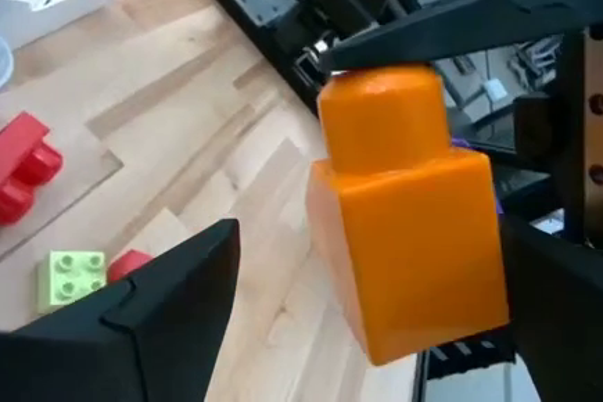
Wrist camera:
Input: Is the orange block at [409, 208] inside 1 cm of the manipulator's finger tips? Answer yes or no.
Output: No
